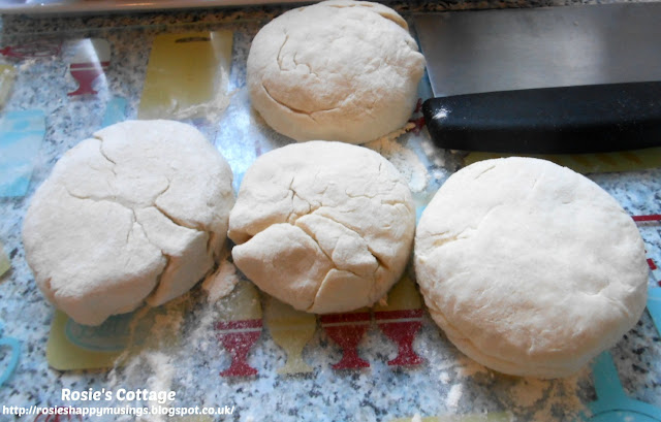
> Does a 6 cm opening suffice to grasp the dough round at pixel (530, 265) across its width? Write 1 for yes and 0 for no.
0
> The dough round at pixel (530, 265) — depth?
30.0 cm
